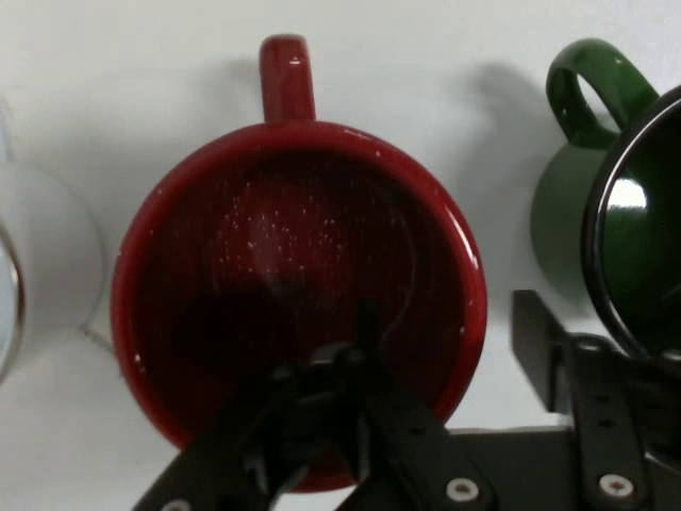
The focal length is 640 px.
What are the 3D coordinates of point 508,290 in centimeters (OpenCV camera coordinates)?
(6.8, 1.4, 26.3)

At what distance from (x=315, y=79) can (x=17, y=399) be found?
17.5 cm

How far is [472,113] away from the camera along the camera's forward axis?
0.252m

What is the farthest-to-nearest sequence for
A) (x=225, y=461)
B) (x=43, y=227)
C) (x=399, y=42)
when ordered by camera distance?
(x=399, y=42)
(x=43, y=227)
(x=225, y=461)

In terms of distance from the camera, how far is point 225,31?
24.6cm

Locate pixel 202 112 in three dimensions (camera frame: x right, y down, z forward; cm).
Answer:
(-5.4, -5.5, 25.0)

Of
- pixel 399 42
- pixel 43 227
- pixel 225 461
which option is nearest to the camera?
pixel 225 461

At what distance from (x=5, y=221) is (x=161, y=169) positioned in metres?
0.077

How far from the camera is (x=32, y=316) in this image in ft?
0.627

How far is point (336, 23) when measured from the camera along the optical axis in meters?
0.246

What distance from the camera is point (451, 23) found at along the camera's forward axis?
9.74 inches

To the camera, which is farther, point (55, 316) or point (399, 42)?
point (399, 42)

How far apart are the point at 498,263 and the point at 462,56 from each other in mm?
83

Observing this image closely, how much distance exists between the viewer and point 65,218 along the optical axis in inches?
8.95

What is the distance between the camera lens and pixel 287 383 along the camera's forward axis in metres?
0.139

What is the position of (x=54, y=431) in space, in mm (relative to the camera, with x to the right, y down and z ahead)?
(-116, 72, 264)

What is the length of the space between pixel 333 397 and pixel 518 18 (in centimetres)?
17.7

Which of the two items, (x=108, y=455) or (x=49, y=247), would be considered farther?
(x=108, y=455)

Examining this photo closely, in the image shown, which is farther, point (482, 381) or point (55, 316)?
point (482, 381)

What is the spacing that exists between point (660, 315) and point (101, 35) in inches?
9.55

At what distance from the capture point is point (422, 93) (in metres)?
0.251

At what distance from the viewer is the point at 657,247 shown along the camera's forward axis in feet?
0.849

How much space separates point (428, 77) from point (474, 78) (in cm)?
1.8
